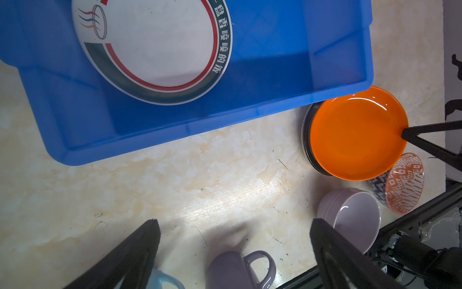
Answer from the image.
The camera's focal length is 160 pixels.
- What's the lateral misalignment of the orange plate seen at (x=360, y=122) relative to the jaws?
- 9.1 in to the right
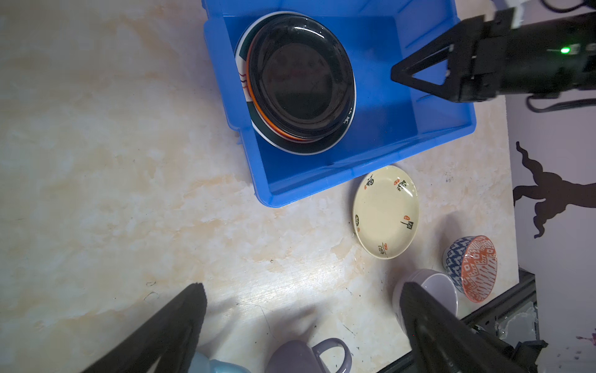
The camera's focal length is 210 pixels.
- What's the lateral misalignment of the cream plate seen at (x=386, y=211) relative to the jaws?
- 6.4 in to the right
